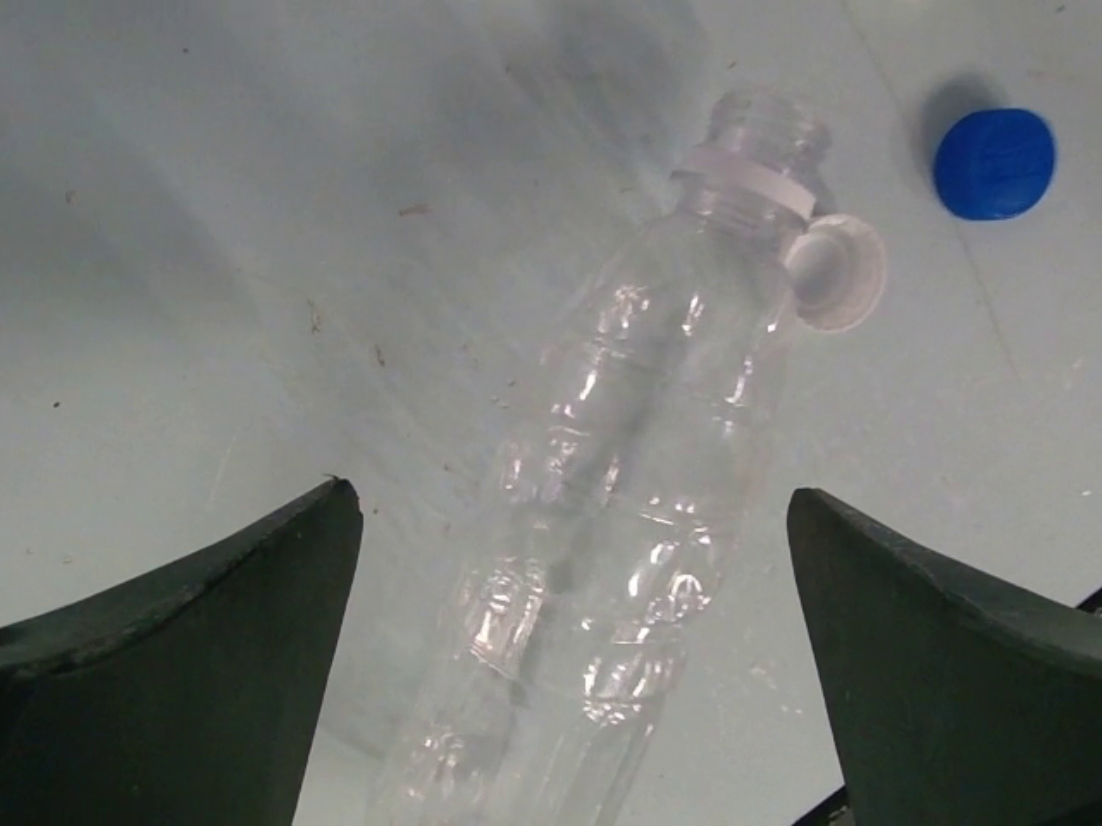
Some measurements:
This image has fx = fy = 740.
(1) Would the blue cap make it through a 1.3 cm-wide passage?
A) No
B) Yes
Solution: A)
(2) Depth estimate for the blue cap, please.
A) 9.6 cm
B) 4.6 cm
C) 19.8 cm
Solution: C)
